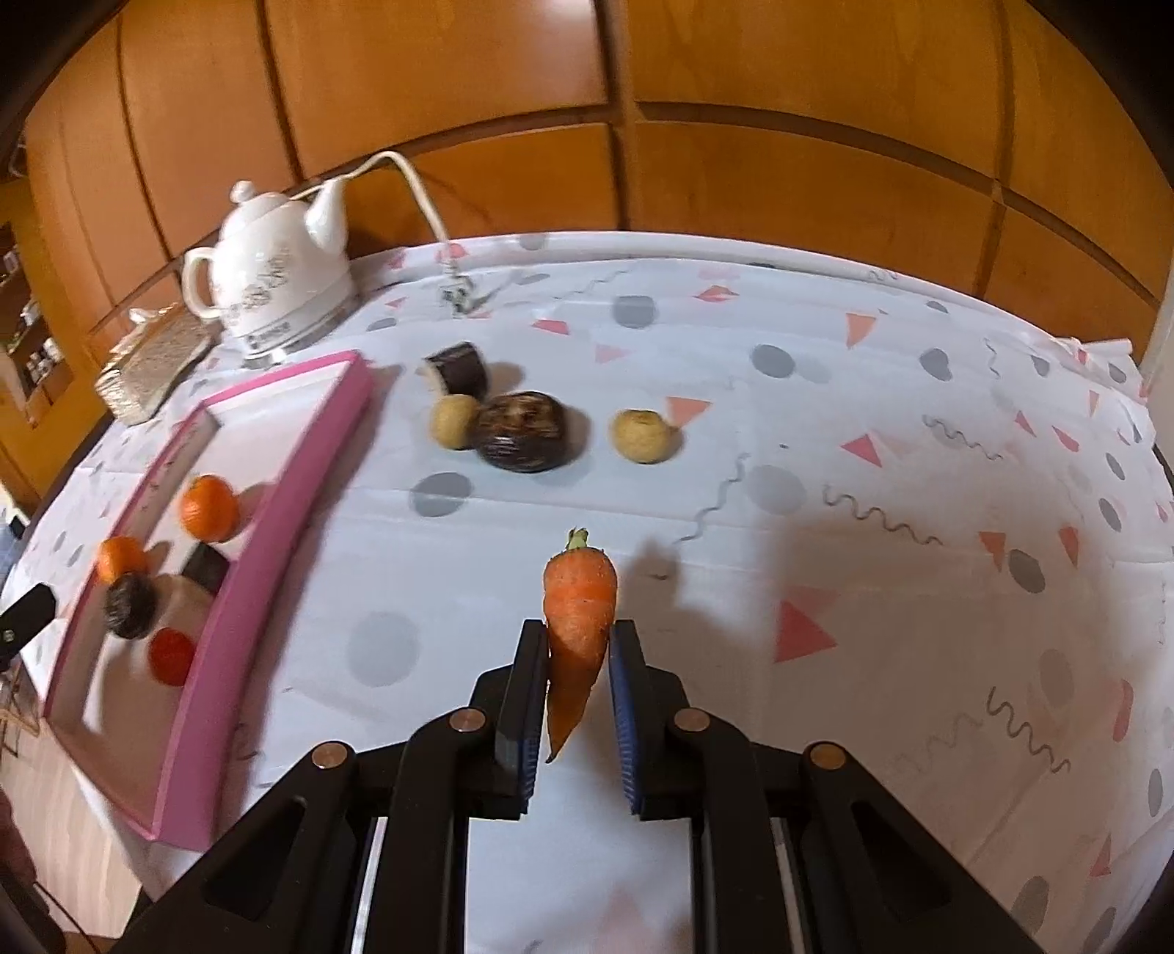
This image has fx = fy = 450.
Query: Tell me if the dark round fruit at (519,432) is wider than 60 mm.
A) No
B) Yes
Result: A
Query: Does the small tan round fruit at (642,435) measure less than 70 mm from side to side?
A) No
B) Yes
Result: B
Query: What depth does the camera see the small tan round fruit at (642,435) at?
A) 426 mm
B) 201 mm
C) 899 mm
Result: B
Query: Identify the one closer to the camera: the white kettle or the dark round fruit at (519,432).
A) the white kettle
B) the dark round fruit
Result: B
